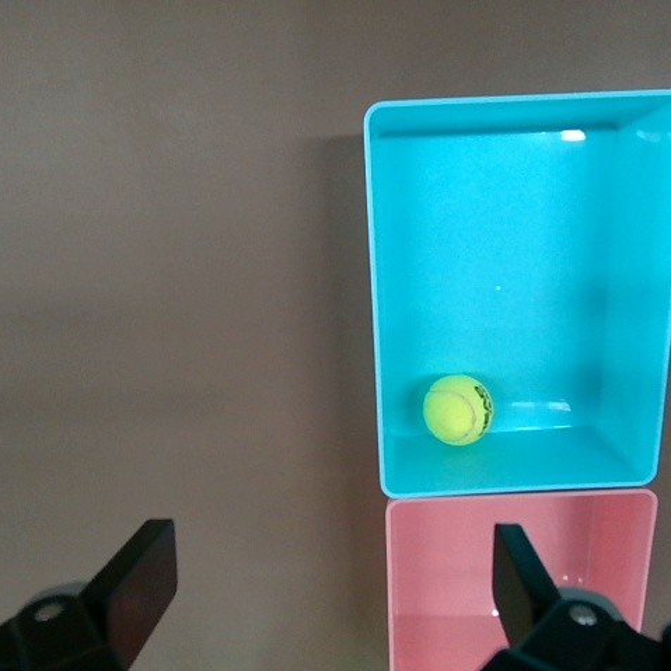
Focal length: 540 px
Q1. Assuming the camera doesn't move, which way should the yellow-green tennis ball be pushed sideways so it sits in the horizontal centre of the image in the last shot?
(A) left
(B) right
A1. (A) left

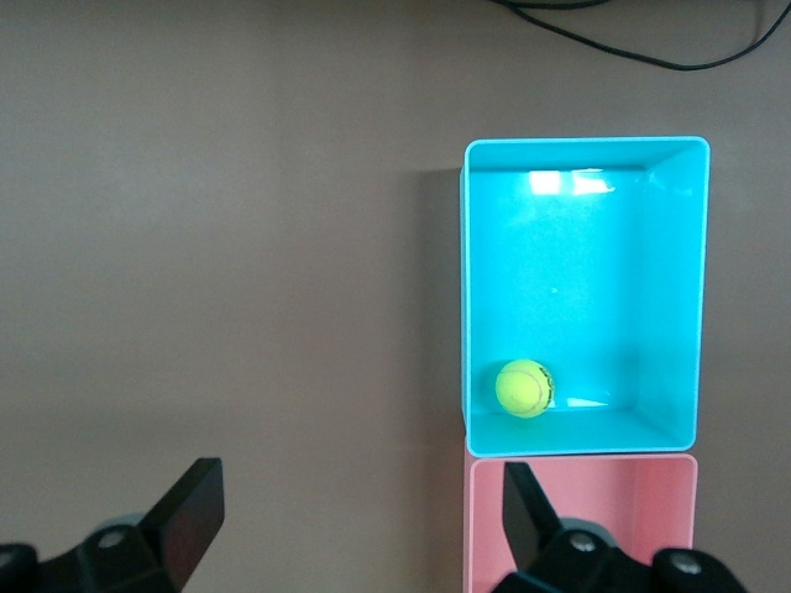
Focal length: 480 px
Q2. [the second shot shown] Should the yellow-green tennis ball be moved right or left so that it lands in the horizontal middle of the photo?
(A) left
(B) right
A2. (A) left

